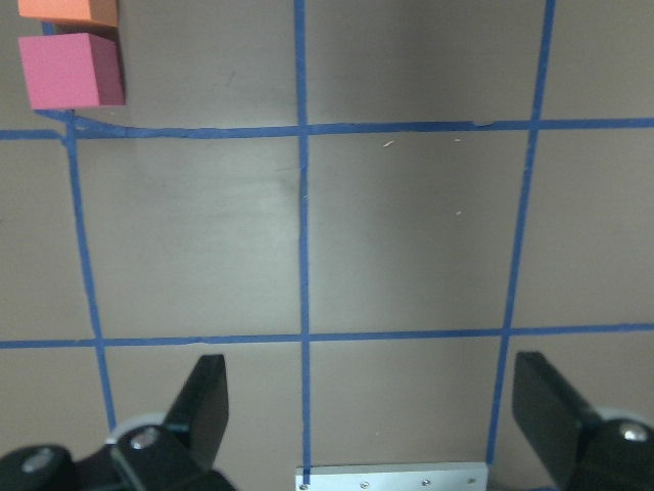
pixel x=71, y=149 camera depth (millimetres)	483
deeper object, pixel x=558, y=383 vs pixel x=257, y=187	pixel x=257, y=187
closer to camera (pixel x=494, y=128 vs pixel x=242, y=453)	pixel x=494, y=128
